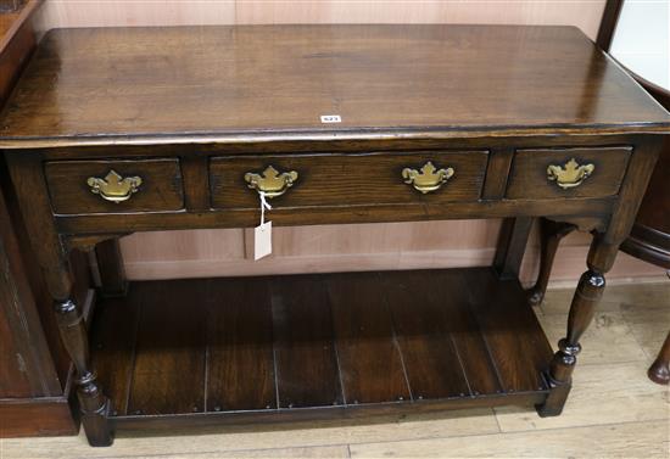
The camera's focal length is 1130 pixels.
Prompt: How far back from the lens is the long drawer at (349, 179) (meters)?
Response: Roughly 2.199 meters

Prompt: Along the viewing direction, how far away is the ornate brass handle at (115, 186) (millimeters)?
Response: Roughly 2138 millimeters

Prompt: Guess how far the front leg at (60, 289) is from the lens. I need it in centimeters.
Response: Roughly 228.5 centimeters

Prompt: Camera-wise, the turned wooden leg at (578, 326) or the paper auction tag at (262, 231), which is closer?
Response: The paper auction tag

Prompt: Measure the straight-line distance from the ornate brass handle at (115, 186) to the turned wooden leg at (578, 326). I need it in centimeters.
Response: Roughly 110.2 centimeters

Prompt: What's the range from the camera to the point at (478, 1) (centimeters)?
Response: Roughly 260.7 centimeters

